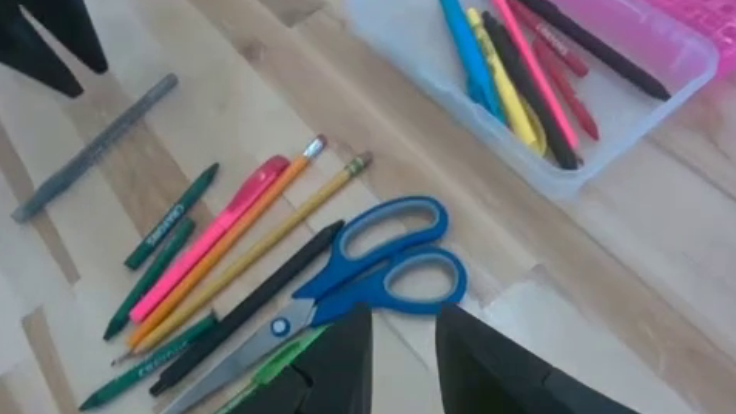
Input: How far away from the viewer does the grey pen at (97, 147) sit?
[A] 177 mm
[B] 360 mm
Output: B
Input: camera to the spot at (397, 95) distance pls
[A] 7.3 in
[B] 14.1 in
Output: B
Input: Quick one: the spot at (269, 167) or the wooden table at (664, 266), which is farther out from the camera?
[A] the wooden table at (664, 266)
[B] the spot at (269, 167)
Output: B
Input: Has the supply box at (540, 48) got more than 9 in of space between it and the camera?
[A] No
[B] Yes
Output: B
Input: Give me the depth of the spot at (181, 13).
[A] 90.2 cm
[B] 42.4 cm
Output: B
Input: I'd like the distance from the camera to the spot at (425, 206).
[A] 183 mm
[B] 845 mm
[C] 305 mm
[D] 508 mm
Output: C
